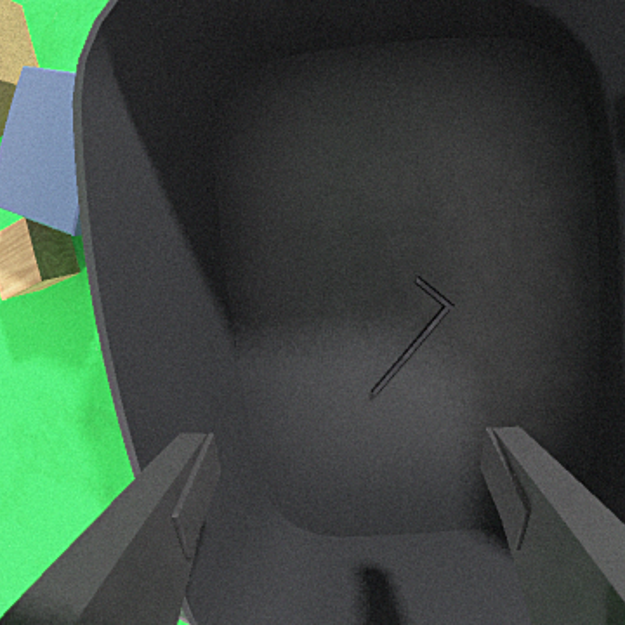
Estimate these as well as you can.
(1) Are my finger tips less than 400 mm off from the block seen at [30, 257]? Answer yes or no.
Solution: yes
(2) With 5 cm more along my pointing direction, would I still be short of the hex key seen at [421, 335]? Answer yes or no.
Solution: yes
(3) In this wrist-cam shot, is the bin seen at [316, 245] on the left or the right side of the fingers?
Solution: left
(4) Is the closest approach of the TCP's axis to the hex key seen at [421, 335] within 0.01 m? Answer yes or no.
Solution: no
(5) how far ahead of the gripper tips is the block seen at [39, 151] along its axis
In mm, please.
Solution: 50 mm
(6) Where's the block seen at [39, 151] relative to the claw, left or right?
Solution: left
